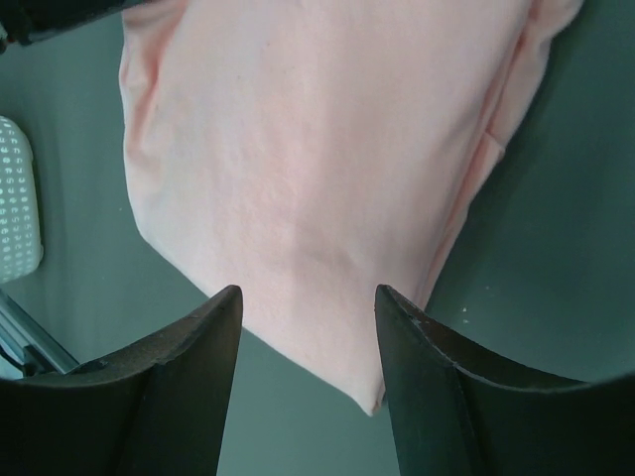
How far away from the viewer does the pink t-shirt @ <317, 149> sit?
18.0 cm

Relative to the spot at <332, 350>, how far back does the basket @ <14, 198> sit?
24.0 cm

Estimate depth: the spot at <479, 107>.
14.2 cm

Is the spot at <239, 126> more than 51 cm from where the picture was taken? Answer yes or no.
no

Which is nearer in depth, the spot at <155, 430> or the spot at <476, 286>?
the spot at <155, 430>

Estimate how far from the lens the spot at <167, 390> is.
7.3 cm

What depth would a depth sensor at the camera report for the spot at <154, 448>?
6.7 cm

